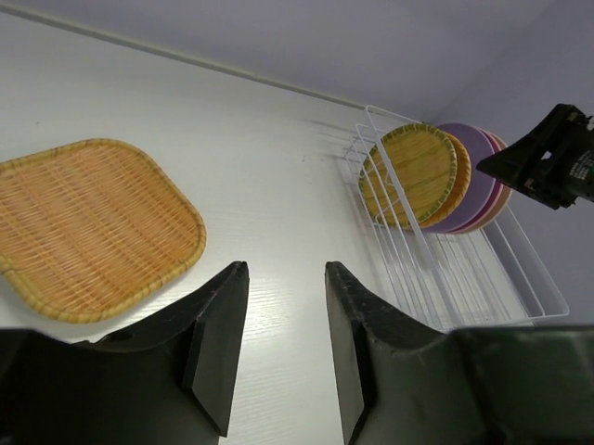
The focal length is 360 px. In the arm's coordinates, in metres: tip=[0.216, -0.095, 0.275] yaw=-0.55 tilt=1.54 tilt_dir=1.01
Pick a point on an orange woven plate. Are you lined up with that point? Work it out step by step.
Orange woven plate: pixel (97, 227)
Going straight down, the gripper lands at: (158, 395)
Offset right in the picture ≈ -0.098 m
Offset up in the picture ≈ 0.146 m
Picture right, in the arm's axes = (cos(yaw), sin(yaw)) = (cos(-0.55), sin(-0.55)) = (0.853, -0.523)
Picture up, in the arm's axes = (-sin(yaw), cos(yaw)) = (0.523, 0.853)
Move = offset right × picture right + offset up × picture up = -0.098 × (0.853, -0.523) + 0.146 × (0.523, 0.853) = (-0.007, 0.176) m
Goal = tip + move = (0.216, -0.095) + (-0.007, 0.176) = (0.209, 0.081) m
Distance to move = √((-0.007)² + 0.176²) = 0.176 m
Lined up (within 0.02 m)? 0.176 ≥ 0.02, so no
